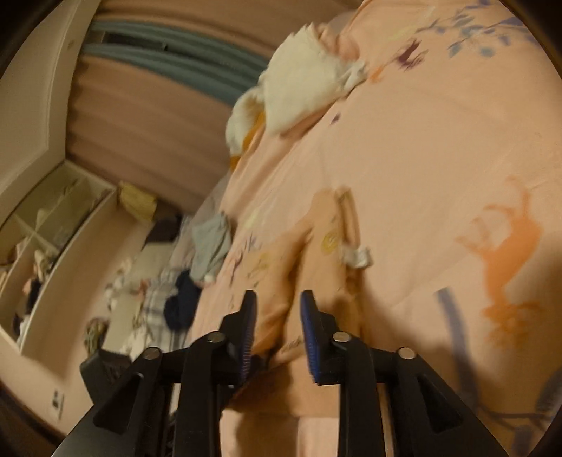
Where along the depth axis is the spot at 209,154, counting from the camera?
Answer:
140.3 cm
Say the depth of the spot at 367,152.
Answer:
21.9 cm
Which one is more distant from the lens: the spot at 313,336 or the spot at 205,215?
Answer:
the spot at 205,215
hey which is further back, the spot at 374,251 or the spot at 111,193
Answer:
the spot at 111,193
Estimate how far from the lens the spot at 340,98 is.
Answer:
35.0 cm
Quick check: how far is the spot at 205,215 from the spot at 367,152?
Answer:
120.8 cm
How far do you reckon the spot at 111,193 is from the spot at 209,154?
Answer:
96.2 cm
